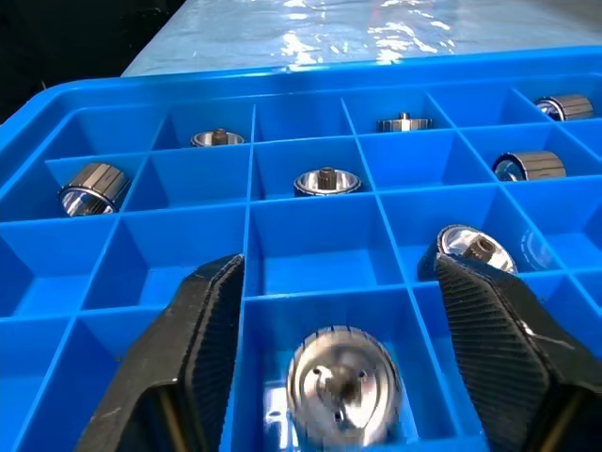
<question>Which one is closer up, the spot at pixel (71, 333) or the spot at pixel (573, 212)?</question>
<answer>spot at pixel (71, 333)</answer>
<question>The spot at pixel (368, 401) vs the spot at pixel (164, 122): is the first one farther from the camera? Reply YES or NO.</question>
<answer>NO</answer>
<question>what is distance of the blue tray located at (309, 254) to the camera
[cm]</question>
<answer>17.8</answer>
